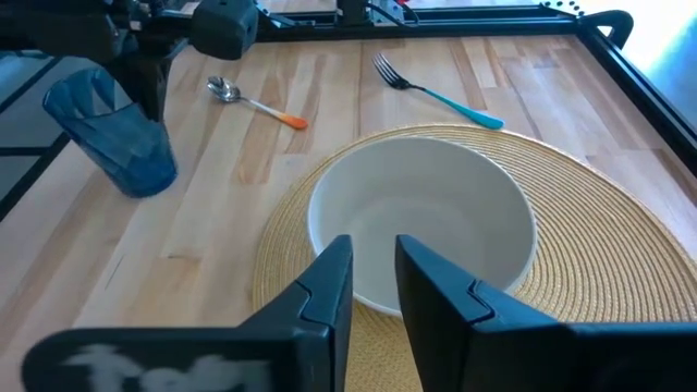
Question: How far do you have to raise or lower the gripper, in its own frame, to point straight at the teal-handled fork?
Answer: 3.0cm up

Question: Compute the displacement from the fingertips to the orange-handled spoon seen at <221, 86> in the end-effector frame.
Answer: 18.2cm left, 2.4cm up, 40.8cm forward

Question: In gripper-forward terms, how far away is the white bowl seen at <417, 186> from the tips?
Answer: about 22.7cm

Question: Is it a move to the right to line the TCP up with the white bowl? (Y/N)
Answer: Y

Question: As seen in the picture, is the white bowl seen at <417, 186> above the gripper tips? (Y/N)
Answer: Y

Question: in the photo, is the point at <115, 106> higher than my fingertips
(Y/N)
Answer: Y

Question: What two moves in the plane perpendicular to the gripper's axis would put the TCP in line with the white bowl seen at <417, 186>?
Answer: 5.7cm right, 5.7cm down

